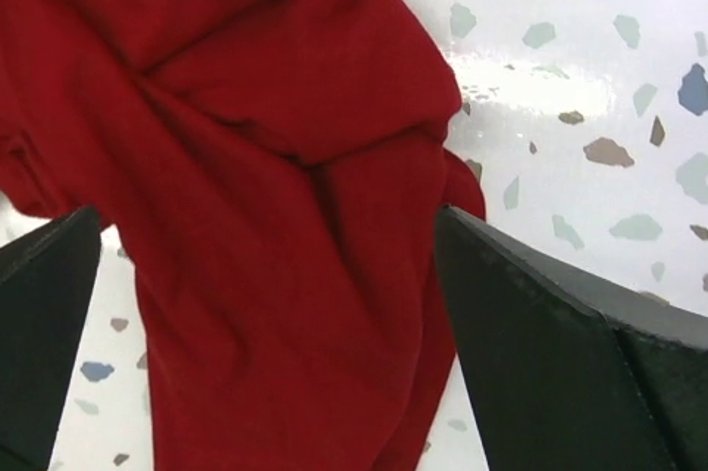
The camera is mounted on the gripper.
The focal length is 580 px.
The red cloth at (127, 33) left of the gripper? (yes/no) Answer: Yes
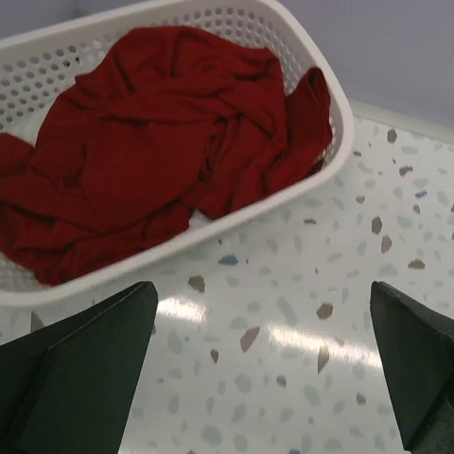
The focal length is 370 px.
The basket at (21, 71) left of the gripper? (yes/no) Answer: Yes
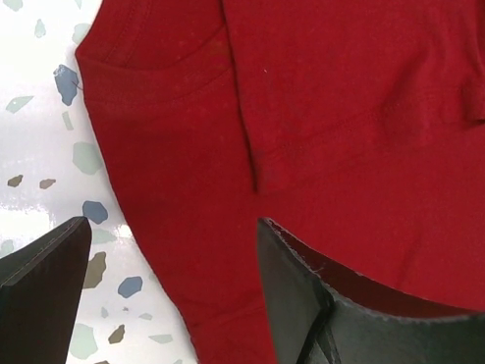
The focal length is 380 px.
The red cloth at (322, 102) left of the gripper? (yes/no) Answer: No
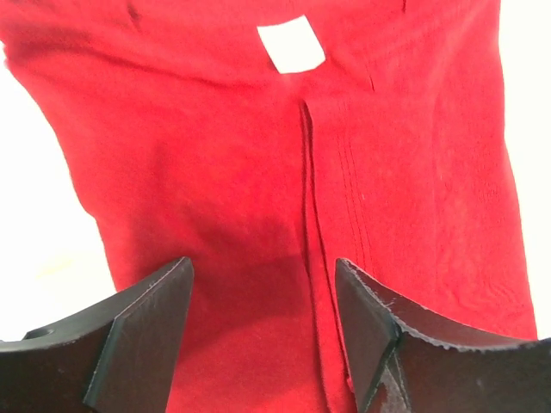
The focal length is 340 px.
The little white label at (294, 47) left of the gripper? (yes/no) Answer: No
